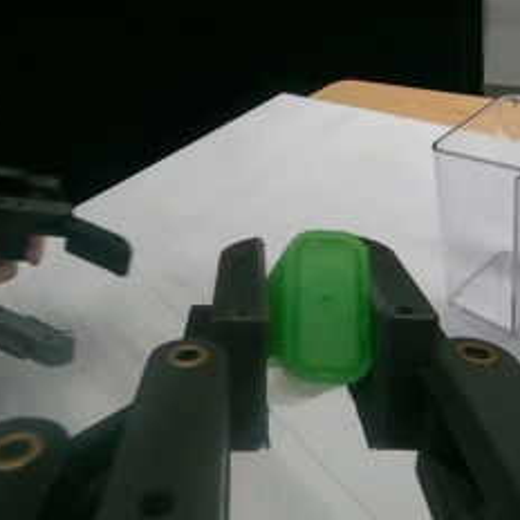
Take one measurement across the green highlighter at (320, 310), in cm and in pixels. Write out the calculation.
True size ≈ 2.7 cm
Edges: (320, 231), (320, 384)
Size in the image = 384 - 231 = 153 px
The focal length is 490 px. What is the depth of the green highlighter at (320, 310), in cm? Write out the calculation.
Depth = focal length · true size / size in the image = 490 · 2.7 / 153 = 8.6 cm
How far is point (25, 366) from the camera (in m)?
0.345
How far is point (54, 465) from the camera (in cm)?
5.4
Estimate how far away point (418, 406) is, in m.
0.079
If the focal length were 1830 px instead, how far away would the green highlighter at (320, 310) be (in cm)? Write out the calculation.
Depth = focal length · true size / size in the image = 1830 · 2.7 / 153 = 32.3 cm
